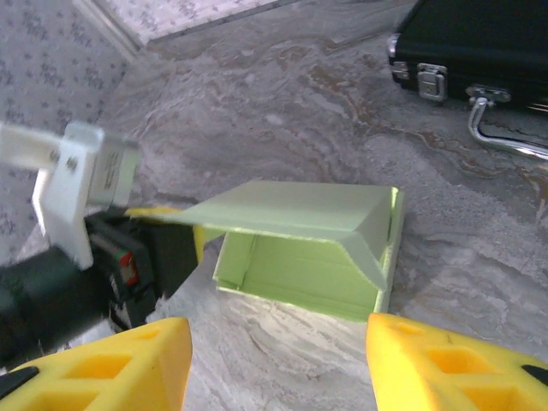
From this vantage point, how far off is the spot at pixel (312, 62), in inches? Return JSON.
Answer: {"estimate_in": 18.1}
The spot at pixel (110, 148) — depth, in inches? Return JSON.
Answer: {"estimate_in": 7.1}
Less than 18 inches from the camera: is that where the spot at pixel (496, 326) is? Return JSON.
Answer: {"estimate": true}
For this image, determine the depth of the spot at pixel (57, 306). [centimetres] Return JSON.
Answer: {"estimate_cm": 18.0}
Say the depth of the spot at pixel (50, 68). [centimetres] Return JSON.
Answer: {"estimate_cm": 64.5}
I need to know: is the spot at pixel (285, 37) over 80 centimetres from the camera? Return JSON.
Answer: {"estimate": false}
